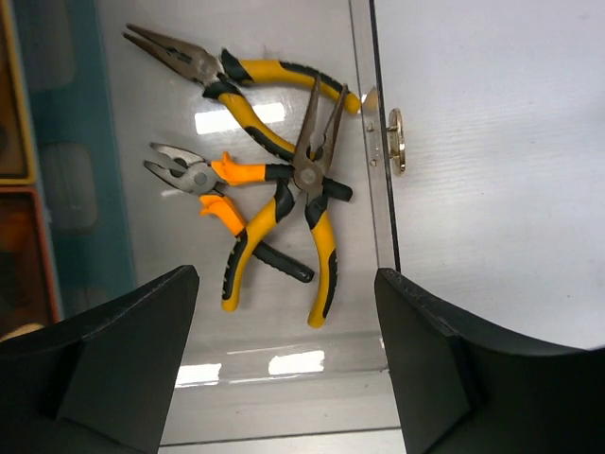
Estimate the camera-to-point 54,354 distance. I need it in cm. Approximately 6.4 centimeters.
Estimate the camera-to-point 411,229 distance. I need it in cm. Approximately 26.0 centimeters.
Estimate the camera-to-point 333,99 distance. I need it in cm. Approximately 25.1 centimeters.
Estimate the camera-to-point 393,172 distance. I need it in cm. Approximately 25.7 centimeters.
